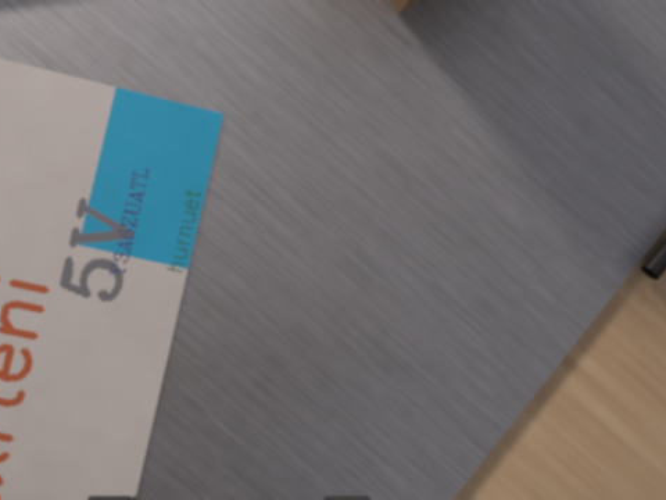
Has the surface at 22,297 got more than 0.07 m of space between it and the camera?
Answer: Yes
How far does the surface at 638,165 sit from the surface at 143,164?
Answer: 0.110 m
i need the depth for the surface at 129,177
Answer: 0.167 m
